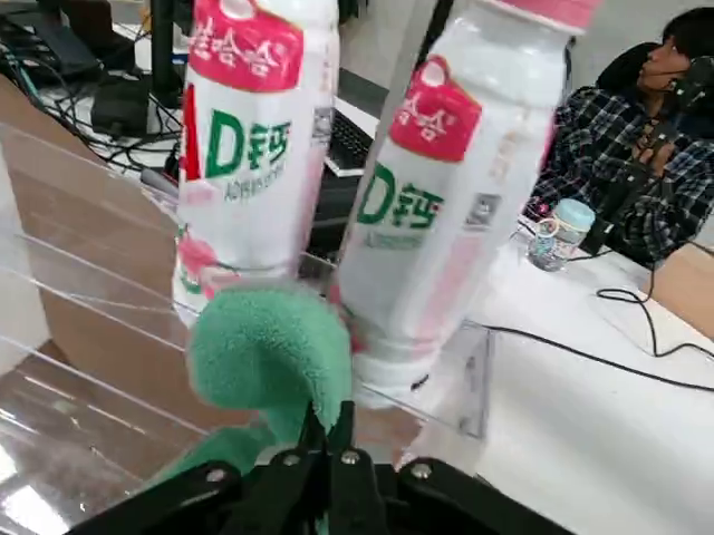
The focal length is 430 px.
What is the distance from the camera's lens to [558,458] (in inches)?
18.43

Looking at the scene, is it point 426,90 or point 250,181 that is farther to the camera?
point 250,181

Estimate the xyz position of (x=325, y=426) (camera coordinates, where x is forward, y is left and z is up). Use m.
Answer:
(0.128, 0.010, -0.046)

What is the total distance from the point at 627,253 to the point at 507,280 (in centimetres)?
63.6

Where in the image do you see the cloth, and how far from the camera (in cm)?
[268, 358], 14.6 cm

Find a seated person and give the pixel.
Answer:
(659, 167)

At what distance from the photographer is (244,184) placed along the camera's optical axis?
169 millimetres

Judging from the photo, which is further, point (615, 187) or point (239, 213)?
point (615, 187)

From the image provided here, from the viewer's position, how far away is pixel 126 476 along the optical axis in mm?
337

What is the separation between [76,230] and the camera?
1.017ft

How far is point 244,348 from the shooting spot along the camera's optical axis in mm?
145

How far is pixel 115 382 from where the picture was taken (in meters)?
0.393

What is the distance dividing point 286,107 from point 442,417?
0.544 ft

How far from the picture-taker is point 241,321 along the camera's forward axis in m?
0.143

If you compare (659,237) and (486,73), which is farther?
(659,237)

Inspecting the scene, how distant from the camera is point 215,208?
0.177m

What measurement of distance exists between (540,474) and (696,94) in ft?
2.296

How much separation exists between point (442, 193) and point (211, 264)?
0.357 ft

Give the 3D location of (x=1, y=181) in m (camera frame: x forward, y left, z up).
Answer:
(0.293, 0.244, 0.061)
